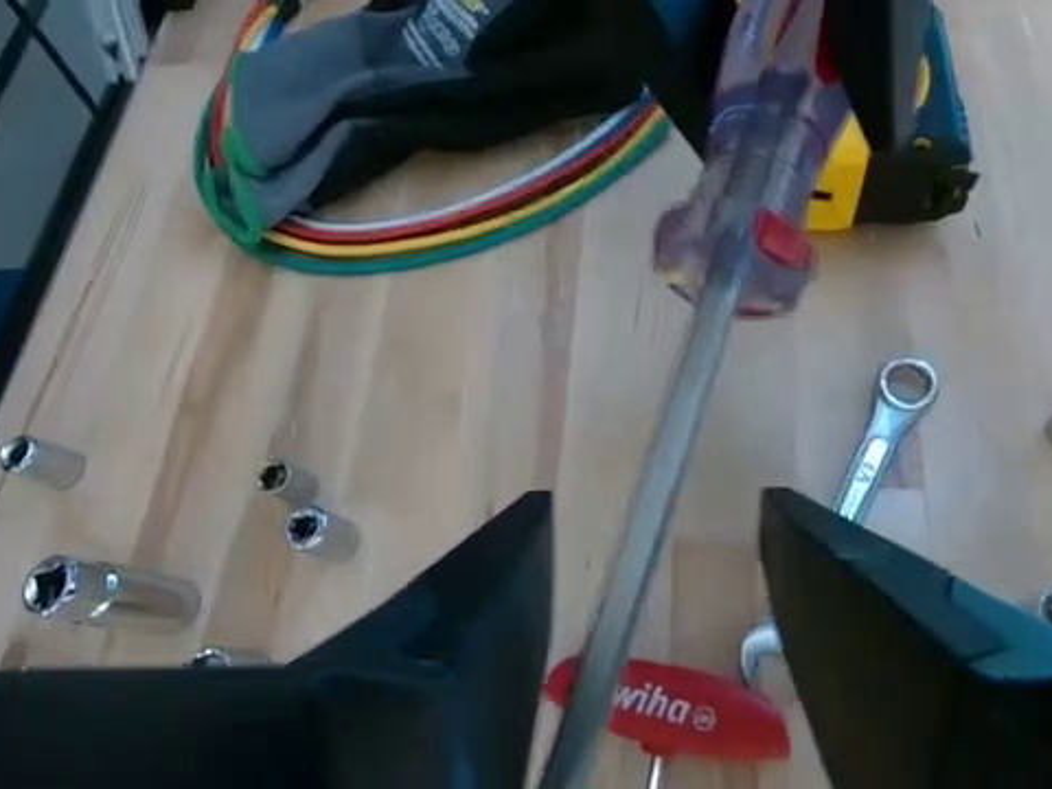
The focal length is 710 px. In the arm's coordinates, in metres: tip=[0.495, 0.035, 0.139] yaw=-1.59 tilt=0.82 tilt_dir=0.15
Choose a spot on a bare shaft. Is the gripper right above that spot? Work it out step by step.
Bare shaft: pixel (682, 417)
Going straight down, the gripper lands at: (664, 517)
Error right in the image ≈ 0.005 m
Error up in the image ≈ 0.009 m
Image right, in the arm's axes = (cos(yaw), sin(yaw)) = (cos(-1.59), sin(-1.59)) = (-0.019, -1.000)
Image up, in the arm's axes = (-sin(yaw), cos(yaw)) = (1.000, -0.019)
Move = error right · image right + error up · image up = 0.005 · (-0.019, -1.000) + 0.009 · (1.000, -0.019) = (0.009, -0.005) m
New position = tip + move = (0.495, 0.035) + (0.009, -0.005) = (0.504, 0.030) m
Length of the move = √(0.009² + (-0.005)²) = 0.010 m
Lined up (within 0.02 m)? 0.010 < 0.02, so yes
